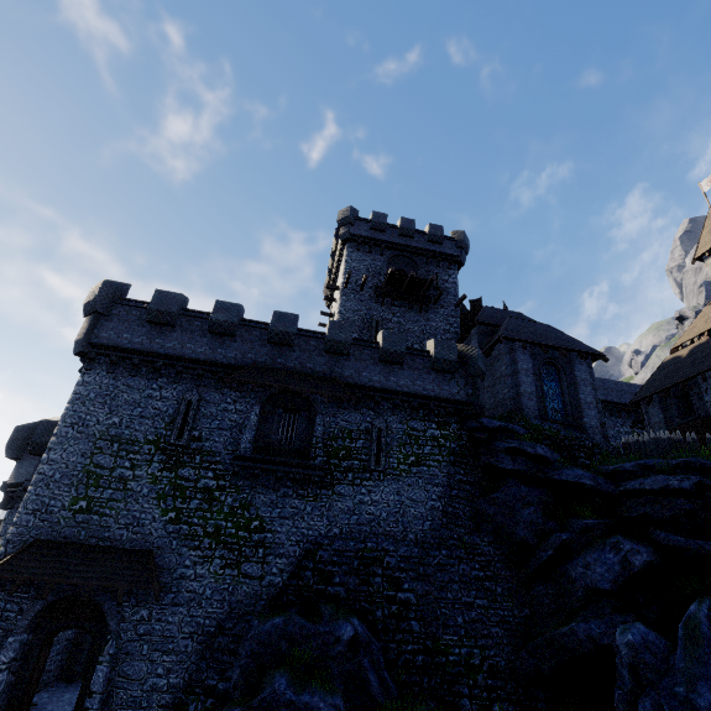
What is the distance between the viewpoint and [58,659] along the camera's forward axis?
17.5m

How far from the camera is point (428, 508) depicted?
18.8 m

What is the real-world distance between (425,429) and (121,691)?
15.9m

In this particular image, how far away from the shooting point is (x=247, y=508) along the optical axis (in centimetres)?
1737

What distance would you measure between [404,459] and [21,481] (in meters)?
19.8

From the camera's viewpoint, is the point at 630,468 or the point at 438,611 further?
the point at 630,468

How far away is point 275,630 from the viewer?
13.6 m

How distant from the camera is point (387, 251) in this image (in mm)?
33464

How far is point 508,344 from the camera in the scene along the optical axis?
24.1 m

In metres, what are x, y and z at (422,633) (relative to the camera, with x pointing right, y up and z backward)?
(2.71, -11.22, -15.77)

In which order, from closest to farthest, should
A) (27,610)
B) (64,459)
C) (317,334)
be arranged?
(27,610) → (64,459) → (317,334)

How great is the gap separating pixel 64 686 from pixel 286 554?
11.4m

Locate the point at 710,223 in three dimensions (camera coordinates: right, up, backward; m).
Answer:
(34.65, 12.91, -38.26)

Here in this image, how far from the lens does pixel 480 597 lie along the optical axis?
16.9m

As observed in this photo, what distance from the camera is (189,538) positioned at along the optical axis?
16.5 metres

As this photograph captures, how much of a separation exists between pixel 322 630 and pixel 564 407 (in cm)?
1776

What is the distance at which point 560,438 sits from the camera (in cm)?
2113

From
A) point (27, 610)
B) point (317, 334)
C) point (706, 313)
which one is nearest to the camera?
point (27, 610)

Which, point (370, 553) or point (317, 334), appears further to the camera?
point (317, 334)

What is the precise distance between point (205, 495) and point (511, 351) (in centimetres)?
1842

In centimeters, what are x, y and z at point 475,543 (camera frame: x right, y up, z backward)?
(554, -865, -1802)

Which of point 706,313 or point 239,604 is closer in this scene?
point 239,604

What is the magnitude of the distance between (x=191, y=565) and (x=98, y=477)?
5456mm
